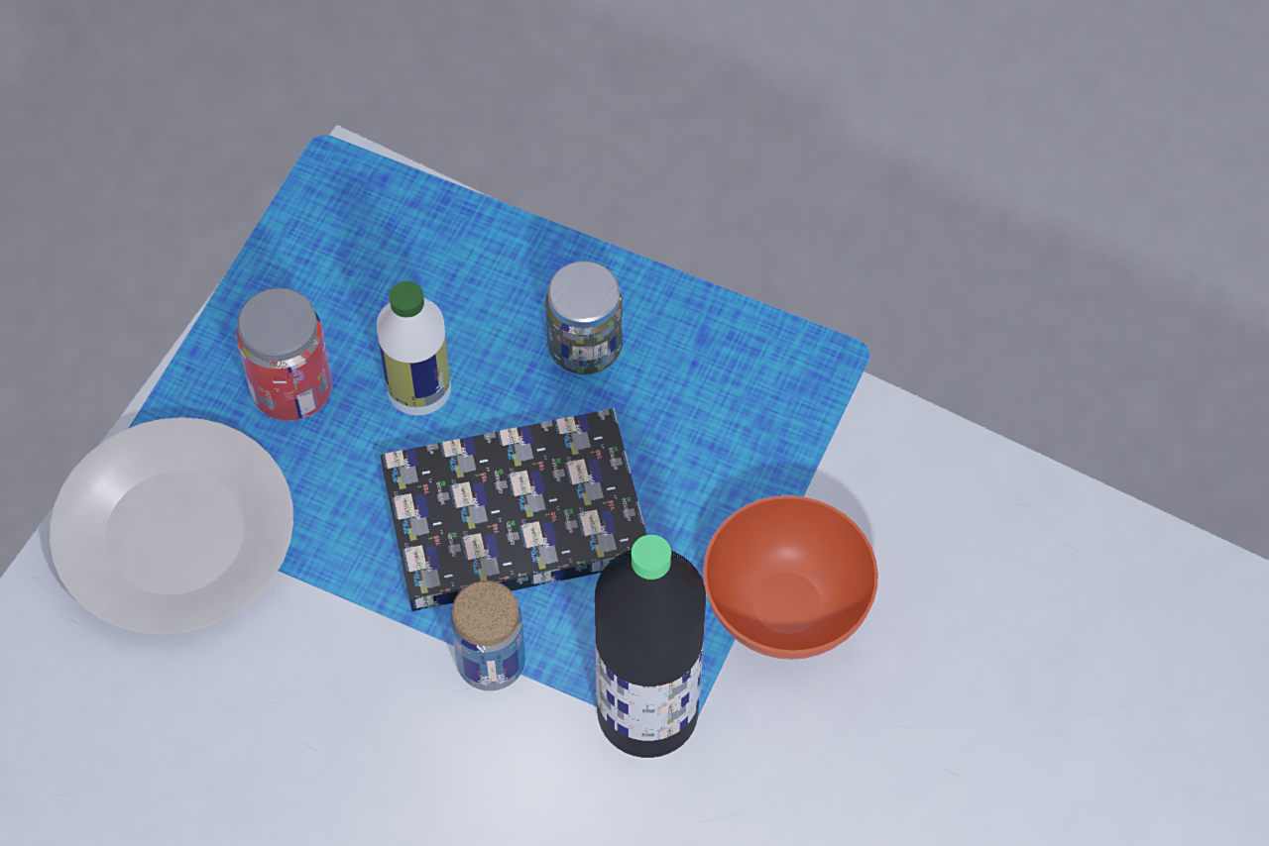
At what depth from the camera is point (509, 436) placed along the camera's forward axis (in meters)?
2.34

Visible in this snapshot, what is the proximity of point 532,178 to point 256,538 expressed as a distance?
1060mm

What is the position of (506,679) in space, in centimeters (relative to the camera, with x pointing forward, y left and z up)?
(222.3, 11.1, -22.1)

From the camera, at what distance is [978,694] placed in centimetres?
224.3

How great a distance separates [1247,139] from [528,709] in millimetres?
1501

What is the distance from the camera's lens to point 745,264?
3.20 m

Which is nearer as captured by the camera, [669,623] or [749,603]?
[669,623]

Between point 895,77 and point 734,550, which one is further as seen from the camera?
point 895,77

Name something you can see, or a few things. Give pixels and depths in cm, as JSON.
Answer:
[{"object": "bottle", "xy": [413, 351], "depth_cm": 227.6}]

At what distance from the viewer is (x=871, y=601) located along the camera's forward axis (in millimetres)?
2215

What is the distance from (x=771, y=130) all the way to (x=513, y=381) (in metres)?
1.00

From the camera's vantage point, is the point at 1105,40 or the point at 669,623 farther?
the point at 1105,40

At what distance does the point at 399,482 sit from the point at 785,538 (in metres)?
0.35

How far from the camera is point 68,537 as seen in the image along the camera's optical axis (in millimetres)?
2295

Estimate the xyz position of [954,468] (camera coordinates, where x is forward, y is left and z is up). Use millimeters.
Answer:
(2352, -291, -41)

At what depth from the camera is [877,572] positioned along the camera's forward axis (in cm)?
222.8

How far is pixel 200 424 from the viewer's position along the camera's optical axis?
2346mm

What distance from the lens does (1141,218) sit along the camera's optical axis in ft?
10.61
